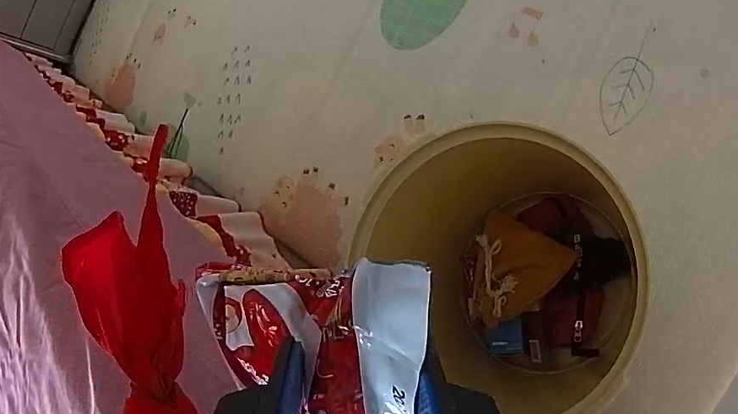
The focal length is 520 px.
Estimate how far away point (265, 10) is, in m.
0.99
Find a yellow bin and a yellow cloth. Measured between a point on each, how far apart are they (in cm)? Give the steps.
Yellow bin: pixel (430, 204), depth ≈ 55.8 cm
Yellow cloth: pixel (519, 265), depth ≈ 59.5 cm
Offset in the image plane ≈ 13.5 cm
Depth offset = 59.5 − 55.8 = 3.7 cm
Straight-line distance = √(offset in the image plane² + depth offset²) = √(13.5² + 3.7²) = 14.0 cm
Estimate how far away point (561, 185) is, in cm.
58.5
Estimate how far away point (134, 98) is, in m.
1.21
